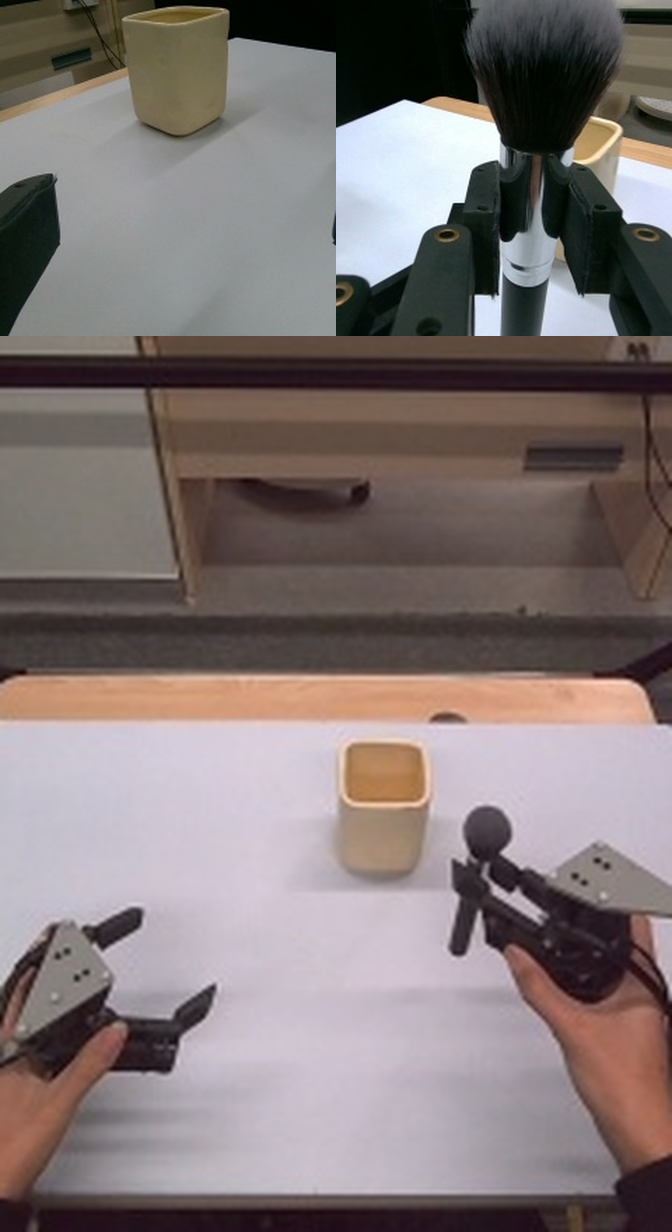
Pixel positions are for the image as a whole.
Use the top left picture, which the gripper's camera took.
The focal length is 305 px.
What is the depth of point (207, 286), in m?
0.17
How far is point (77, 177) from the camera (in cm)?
27.1
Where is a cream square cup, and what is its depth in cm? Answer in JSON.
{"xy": [178, 66], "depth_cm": 26.4}
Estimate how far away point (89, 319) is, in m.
0.16
